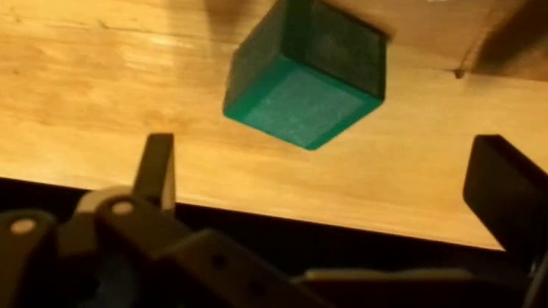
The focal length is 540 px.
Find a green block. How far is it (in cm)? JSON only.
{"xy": [304, 73], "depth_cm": 15.6}
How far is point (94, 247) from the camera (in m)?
0.110
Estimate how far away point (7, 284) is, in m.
0.089
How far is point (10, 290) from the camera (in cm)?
8.8
